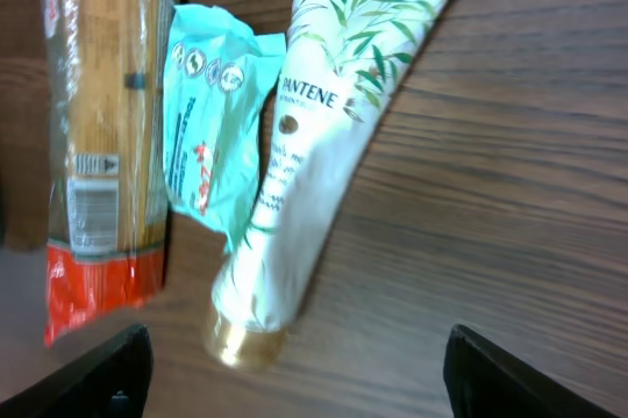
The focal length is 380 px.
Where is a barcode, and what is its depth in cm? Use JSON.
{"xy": [92, 193], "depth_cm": 21.0}
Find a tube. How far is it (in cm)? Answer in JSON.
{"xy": [355, 38], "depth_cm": 15.3}
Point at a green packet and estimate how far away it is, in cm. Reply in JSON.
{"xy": [223, 62], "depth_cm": 17.9}
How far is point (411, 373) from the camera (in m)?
0.210
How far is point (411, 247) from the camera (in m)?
0.196
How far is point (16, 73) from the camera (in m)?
0.303
